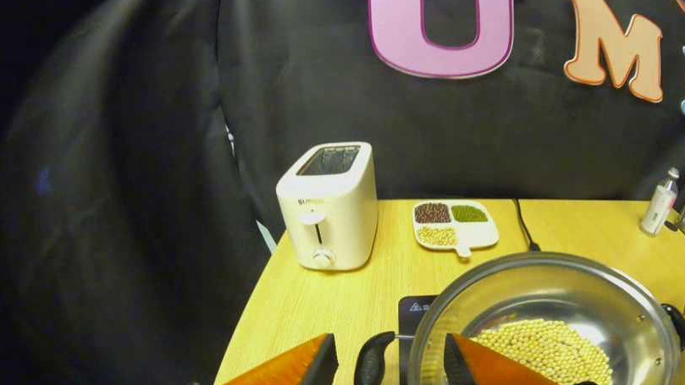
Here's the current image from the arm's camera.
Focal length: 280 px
<question>which one is more distant the induction cooktop at pixel 415,309 or the spot at 338,295</question>
<answer>the spot at 338,295</answer>
<question>Camera distance of the spot at 400,157?</question>
<answer>approximately 57.6cm</answer>
<question>i need the depth for the spot at 432,269</question>
<answer>approximately 39.1cm</answer>
<question>i need the depth for the spot at 302,219</question>
<answer>approximately 37.3cm</answer>
